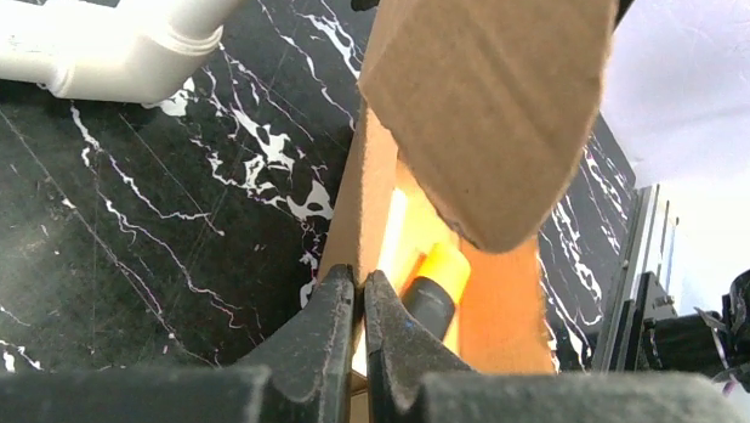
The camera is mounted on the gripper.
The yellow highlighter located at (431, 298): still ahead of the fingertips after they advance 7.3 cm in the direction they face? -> No
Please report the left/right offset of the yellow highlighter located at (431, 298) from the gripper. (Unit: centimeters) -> Right by 3.4 cm
